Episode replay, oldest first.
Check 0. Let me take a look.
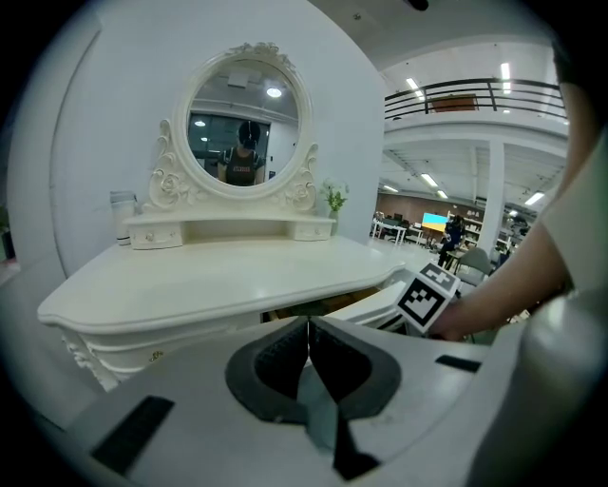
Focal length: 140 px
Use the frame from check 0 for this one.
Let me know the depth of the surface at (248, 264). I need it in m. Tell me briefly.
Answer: Somewhere near 0.32 m.
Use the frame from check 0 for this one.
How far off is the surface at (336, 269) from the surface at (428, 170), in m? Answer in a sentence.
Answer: They're about 4.67 m apart.
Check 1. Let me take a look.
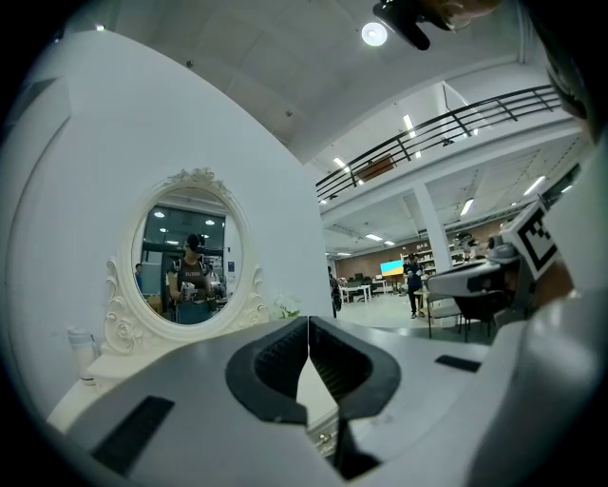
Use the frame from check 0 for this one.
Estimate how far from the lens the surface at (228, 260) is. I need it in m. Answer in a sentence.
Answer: I'd estimate 0.33 m.
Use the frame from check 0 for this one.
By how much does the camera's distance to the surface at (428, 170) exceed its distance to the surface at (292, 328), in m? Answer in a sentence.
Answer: It's 2.84 m deeper.
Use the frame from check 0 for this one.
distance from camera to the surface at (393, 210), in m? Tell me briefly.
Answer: Roughly 4.36 m.
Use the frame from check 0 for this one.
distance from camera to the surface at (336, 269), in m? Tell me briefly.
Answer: Close to 0.35 m.
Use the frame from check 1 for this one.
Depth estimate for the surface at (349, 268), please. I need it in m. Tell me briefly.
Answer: Roughly 5.04 m.
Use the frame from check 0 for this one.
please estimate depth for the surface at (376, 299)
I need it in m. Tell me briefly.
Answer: Looks like 0.31 m.
